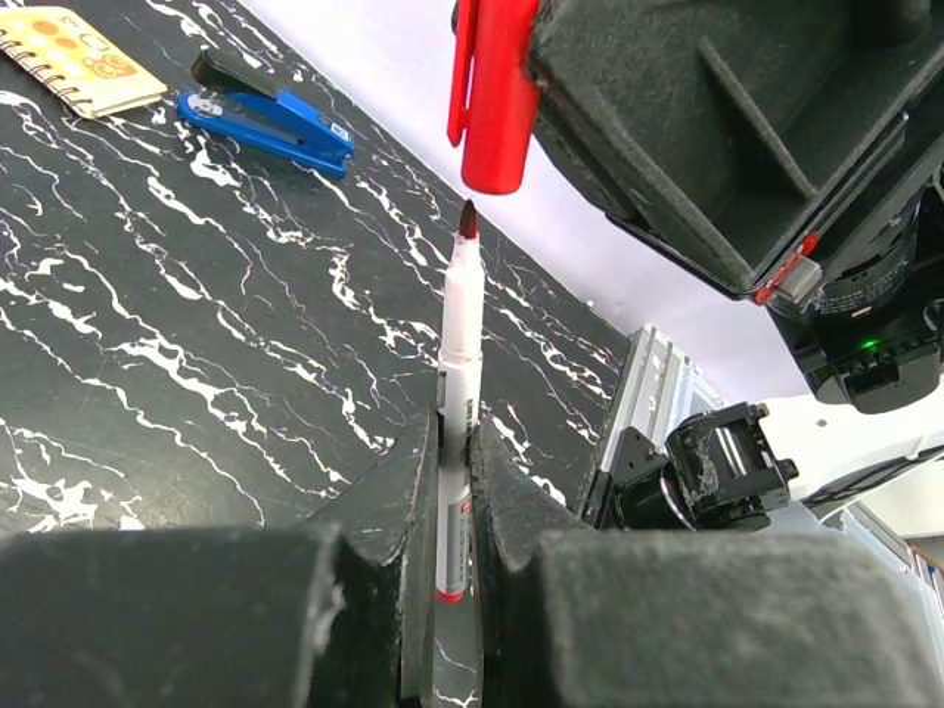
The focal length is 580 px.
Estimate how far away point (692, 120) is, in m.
0.11
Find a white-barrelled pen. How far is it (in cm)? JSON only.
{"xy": [463, 295], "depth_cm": 11.7}
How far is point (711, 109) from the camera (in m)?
0.11
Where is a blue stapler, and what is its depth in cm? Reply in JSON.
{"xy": [297, 132], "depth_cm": 51.8}
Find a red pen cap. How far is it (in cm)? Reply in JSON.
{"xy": [493, 33], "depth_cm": 8.6}
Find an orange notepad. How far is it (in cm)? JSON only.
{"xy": [96, 80], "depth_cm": 44.3}
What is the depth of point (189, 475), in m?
0.33
